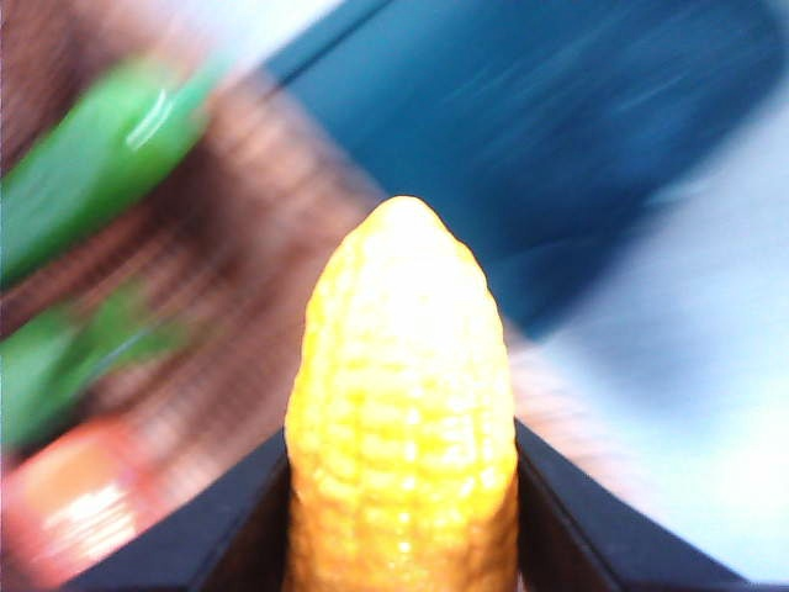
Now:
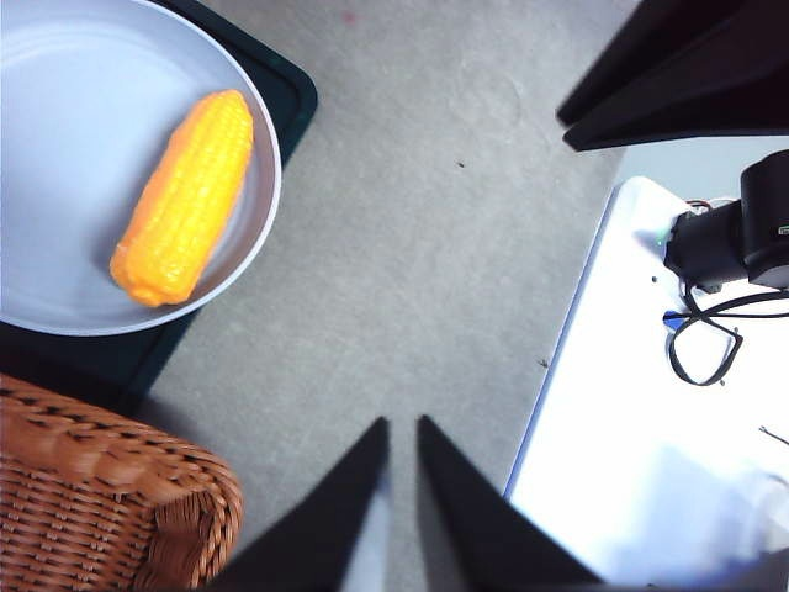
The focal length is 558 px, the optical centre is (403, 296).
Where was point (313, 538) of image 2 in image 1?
on the gripper
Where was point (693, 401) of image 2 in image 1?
out of view
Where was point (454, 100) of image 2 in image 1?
out of view
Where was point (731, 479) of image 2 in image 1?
out of view
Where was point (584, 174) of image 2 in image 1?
out of view
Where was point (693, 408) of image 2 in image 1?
out of view
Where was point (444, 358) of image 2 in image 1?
out of view
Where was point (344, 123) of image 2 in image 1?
out of view
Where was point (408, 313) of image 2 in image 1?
out of view
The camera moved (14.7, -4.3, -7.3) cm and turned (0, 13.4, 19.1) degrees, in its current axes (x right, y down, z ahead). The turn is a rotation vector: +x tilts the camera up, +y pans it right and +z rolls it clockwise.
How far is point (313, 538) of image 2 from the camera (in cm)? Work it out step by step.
Same point in image 1: it moves with the camera, so can't triangulate
Depth by eye ≈ 7.6 cm
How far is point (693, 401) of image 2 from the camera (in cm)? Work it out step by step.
Same point in image 1: out of view, so can't triangulate
Depth by eye ≈ 46.4 cm
